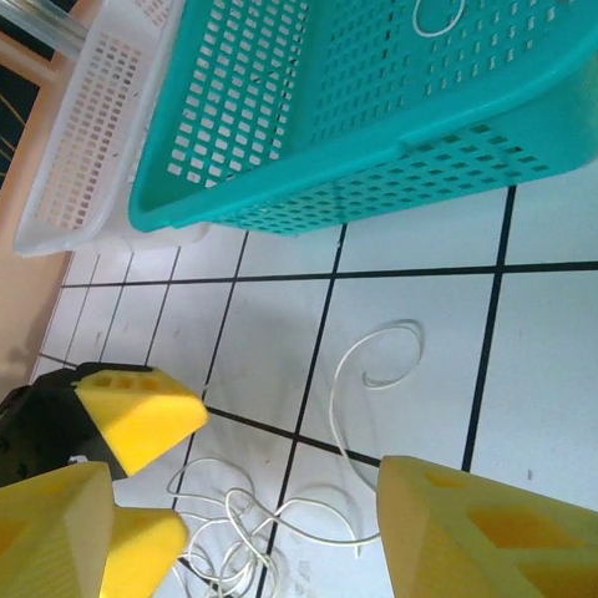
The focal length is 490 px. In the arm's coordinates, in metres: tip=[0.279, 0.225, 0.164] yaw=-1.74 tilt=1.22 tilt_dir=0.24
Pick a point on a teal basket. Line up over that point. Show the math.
Teal basket: pixel (308, 115)
Spot straight below the gripper: (554, 546)
Gap right in the image ≈ -0.062 m
Gap up in the image ≈ 0.295 m
Image right, in the arm's axes = (cos(yaw), sin(yaw)) = (cos(-1.74), sin(-1.74)) = (-0.168, -0.986)
Image up, in the arm's axes = (-sin(yaw), cos(yaw)) = (0.986, -0.168)
Move = gap right × image right + gap up × image up = -0.062 × (-0.168, -0.986) + 0.295 × (0.986, -0.168) = (0.301, 0.012) m
New position = tip + move = (0.279, 0.225) + (0.301, 0.012) = (0.580, 0.237) m
Length of the move = √(0.301² + 0.012²) = 0.301 m
Lined up already (within 0.02 m)? 0.301 ≥ 0.02, so no
